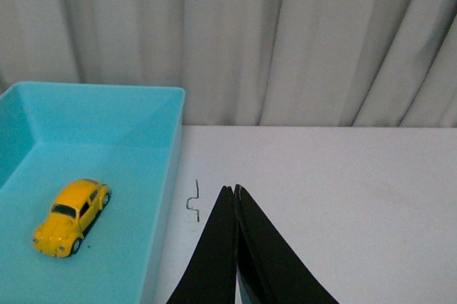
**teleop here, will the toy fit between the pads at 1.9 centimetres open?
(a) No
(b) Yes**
a

